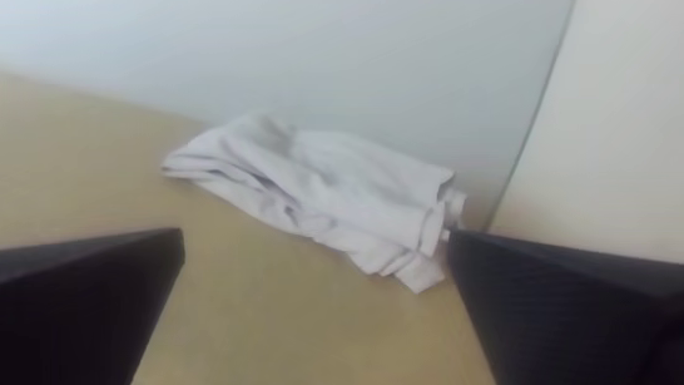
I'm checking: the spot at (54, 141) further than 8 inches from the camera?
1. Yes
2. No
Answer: 1
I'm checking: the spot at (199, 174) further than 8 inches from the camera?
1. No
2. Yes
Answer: 2
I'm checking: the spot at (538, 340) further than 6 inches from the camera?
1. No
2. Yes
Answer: 1
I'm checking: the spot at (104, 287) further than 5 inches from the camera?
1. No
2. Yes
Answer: 1
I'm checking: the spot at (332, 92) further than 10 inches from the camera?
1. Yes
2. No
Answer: 1
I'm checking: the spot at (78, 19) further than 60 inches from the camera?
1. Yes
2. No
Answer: 2
